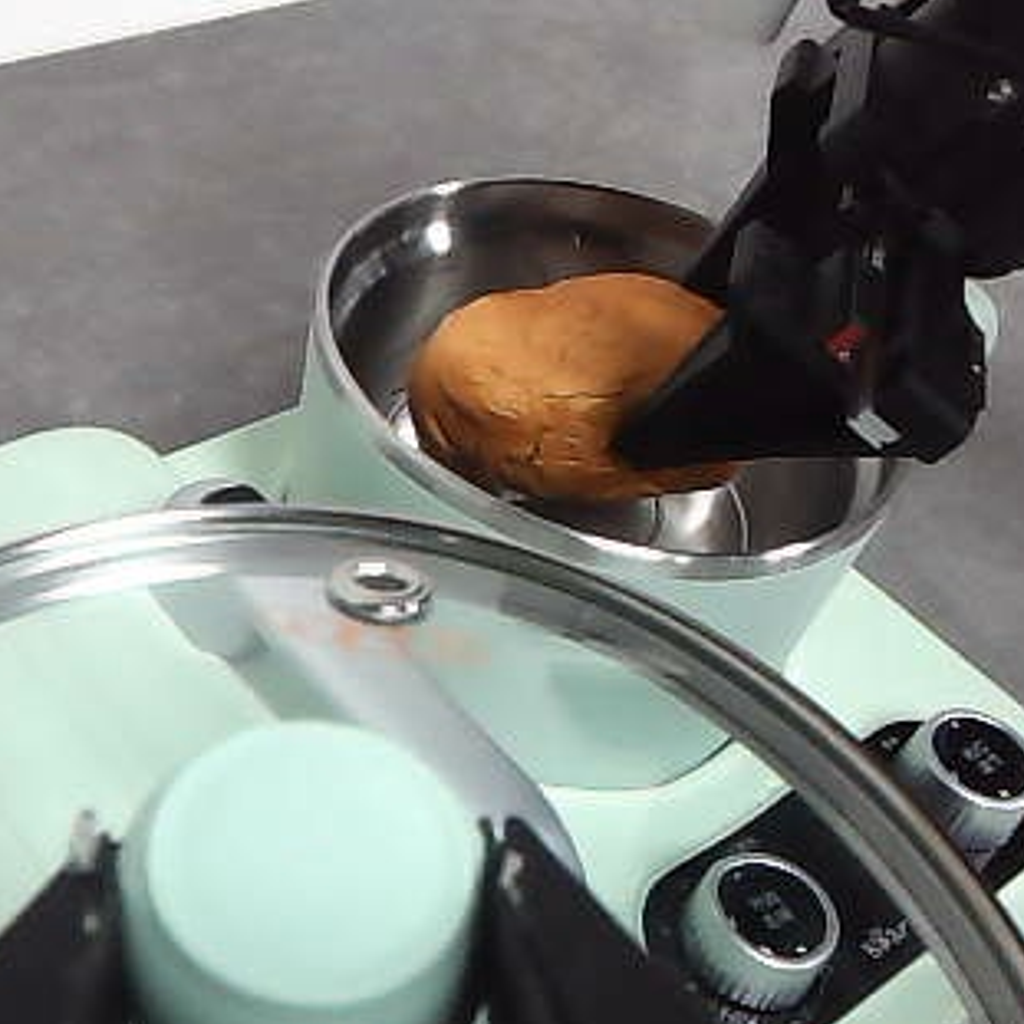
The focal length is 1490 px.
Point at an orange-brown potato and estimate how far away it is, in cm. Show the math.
Pixel: (525, 380)
Opposite edges: (409, 403), (659, 382)
Size in the image = √((659 - 409)² + (403 - 382)²) = 251 px
Physical size ≈ 6.6 cm
Depth = focal length × physical size / size in the image = 1490 × 6.6 / 251 = 39.2 cm
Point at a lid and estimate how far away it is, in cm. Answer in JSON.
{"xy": [238, 693], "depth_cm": 35.8}
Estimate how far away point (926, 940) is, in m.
0.17
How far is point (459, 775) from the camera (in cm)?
30.3
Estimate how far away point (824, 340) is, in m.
0.34
